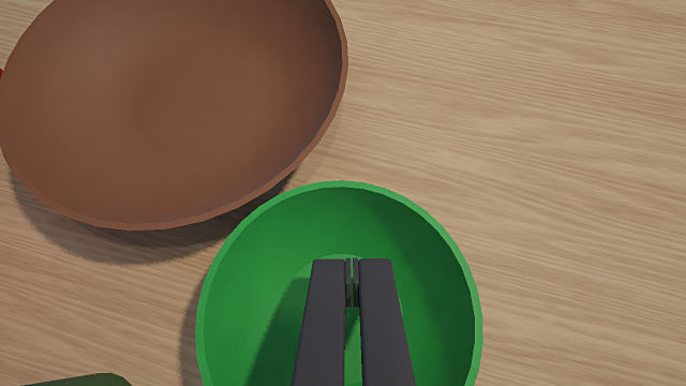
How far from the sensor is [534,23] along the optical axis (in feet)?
0.746

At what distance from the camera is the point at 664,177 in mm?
188

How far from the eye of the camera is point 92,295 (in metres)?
0.174

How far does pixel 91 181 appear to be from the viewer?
0.176 m

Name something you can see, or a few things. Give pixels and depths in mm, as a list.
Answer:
- bowl (278,273): 167 mm

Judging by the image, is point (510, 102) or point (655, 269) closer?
point (655, 269)

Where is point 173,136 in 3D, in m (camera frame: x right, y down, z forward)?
(-0.094, -0.031, 0.200)

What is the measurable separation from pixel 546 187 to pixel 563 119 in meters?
0.044

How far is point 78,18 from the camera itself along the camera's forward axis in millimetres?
203

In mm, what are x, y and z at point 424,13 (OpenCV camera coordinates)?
(53, -116, 233)

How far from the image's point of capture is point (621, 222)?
18.0 cm

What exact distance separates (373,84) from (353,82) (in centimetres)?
1.2

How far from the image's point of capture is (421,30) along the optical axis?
0.747 feet

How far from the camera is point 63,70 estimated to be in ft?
0.649

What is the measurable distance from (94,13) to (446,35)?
0.208 metres

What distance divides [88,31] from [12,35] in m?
0.077

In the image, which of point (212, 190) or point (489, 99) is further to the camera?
point (489, 99)

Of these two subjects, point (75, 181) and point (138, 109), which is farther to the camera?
point (138, 109)
